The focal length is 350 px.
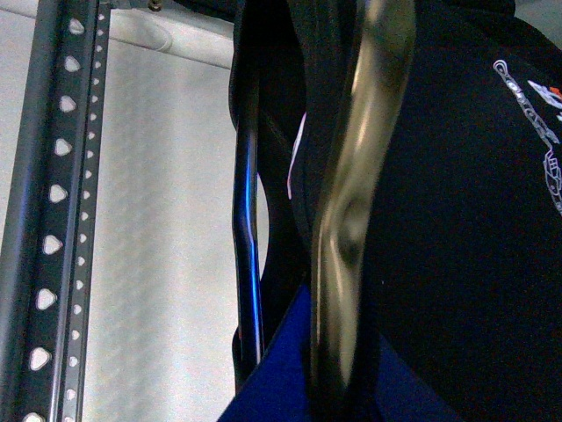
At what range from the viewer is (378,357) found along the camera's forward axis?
64 millimetres

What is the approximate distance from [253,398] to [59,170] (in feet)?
1.242

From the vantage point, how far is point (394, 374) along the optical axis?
62 millimetres

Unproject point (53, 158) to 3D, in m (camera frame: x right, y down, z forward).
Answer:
(-0.230, -0.058, 0.351)

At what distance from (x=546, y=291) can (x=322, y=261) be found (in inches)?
8.82

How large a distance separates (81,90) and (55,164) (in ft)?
0.331

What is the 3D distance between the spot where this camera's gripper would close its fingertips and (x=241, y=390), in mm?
48

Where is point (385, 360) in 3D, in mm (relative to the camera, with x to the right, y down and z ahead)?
(19, 26, 64)

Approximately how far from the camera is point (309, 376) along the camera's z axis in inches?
2.42

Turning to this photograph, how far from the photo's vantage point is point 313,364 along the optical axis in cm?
6.3

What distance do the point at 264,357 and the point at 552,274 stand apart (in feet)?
0.792

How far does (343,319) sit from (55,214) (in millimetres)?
363

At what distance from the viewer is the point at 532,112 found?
294mm

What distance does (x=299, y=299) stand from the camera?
7.9 cm

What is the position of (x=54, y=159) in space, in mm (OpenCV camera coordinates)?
(-230, -57, 352)

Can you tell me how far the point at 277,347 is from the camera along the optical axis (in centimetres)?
6.6

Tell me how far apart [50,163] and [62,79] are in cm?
10.3

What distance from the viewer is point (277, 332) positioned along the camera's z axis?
6.9 centimetres

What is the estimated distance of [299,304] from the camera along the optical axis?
0.076 meters
